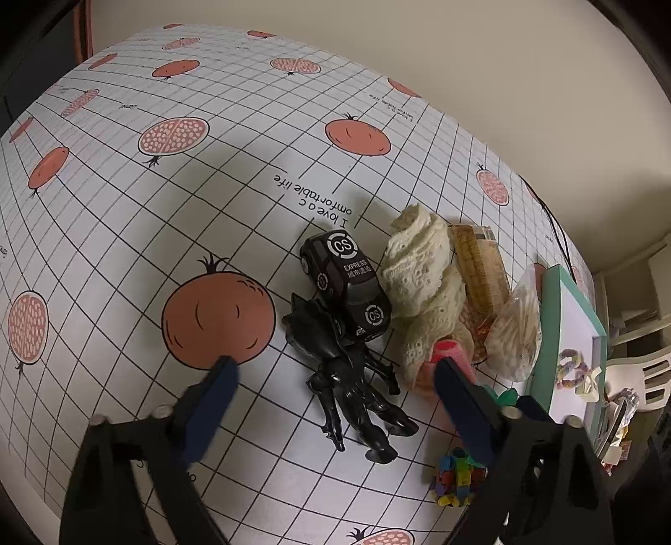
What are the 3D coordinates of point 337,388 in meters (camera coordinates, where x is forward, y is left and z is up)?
(0.126, -0.002, -0.051)

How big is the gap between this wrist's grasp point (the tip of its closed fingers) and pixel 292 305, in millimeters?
36

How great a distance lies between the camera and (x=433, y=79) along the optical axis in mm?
321

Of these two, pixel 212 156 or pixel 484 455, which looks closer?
pixel 484 455

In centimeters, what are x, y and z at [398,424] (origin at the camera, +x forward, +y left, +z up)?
(13.1, -3.8, -7.9)

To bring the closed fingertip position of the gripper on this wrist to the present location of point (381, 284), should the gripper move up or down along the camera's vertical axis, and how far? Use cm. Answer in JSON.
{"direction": "up", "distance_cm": 3.8}

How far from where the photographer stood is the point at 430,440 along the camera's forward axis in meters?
0.15

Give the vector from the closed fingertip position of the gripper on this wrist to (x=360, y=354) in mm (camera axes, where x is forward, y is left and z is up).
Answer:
(6, -15, -1)

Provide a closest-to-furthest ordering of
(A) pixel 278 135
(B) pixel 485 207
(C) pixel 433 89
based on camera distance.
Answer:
(A) pixel 278 135 → (B) pixel 485 207 → (C) pixel 433 89

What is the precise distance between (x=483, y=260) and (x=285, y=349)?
0.561 ft

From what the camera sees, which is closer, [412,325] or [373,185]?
[412,325]

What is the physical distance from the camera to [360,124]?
237mm

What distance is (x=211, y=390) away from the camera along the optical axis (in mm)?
79

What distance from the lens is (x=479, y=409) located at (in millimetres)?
73

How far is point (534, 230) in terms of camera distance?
0.29m

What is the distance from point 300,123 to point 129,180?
167 mm

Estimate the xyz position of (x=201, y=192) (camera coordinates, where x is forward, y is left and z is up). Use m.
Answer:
(0.162, 0.097, 0.071)

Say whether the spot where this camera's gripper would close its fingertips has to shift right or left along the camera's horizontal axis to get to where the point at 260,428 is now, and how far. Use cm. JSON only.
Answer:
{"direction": "left", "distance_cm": 4.2}

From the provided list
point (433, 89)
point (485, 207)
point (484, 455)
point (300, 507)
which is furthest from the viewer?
point (433, 89)

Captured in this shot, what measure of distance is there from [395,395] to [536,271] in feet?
0.85

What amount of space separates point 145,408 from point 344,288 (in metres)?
0.14

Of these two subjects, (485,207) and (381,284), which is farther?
(485,207)

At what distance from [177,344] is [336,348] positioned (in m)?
0.09

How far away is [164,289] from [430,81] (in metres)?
0.50

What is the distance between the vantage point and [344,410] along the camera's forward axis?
0.421 ft

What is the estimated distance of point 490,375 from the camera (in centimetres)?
18.5

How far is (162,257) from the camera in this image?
5.53 inches
